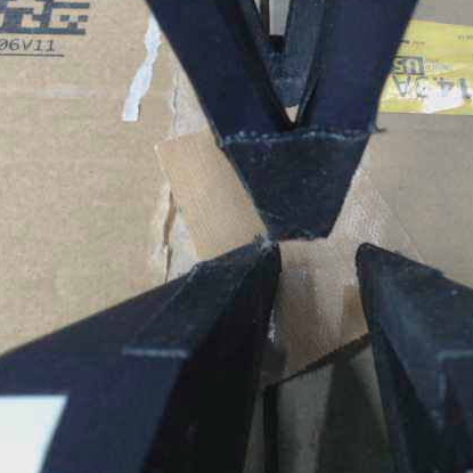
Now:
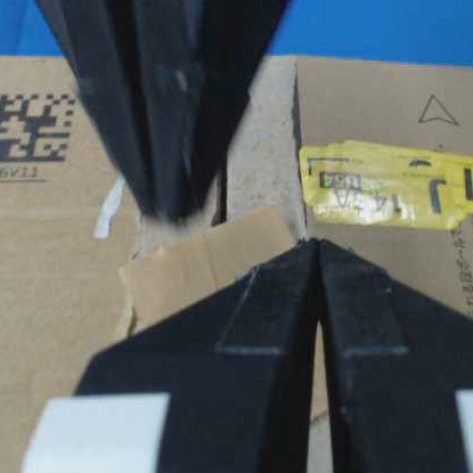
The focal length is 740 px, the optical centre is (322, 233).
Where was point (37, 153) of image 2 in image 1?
[52, 24]
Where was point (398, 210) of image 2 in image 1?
[467, 96]
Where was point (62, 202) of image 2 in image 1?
[83, 79]
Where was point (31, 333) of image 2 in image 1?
[53, 224]
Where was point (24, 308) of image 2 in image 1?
[44, 196]
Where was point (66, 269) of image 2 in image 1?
[91, 154]
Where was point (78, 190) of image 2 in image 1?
[101, 66]
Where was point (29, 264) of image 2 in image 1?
[48, 148]
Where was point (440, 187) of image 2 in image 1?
out of view
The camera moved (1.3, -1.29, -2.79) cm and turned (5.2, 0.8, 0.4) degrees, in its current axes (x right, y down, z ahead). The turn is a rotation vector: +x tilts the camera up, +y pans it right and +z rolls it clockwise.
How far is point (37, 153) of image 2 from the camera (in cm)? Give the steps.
Same point in image 1: (52, 24)
Lens distortion: small
Without the rotation = (52, 24) rotated by (-5.2, -0.8, -0.4) degrees = (45, 96)
Disparity in y = 96 - 153 = -57 px
Pixels from centre = 96 - 233 = -137 px
Depth = (focal length * move down - pixels from centre * move ahead) / disparity = (740 * (-1.29) - (-137) * (-2.79)) / (-57) = (-954.6 - 382.23) / (-57) = -1336.83 / (-57) = 23.5 cm
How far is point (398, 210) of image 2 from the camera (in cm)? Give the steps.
Same point in image 1: (467, 96)
Lens distortion: small
Without the rotation = (467, 96) rotated by (-5.2, -0.8, -0.4) degrees = (454, 164)
Disparity in x = 454 - 398 = 56 px
Pixels from centre = 454 - 322 = 132 px
Depth = (focal length * move right - pixels from centre * move ahead) / disparity = (740 * 1.3 - 132 * (-2.79)) / 56 = (962 - (-368.28)) / 56 = 1330.28 / 56 = 23.8 cm
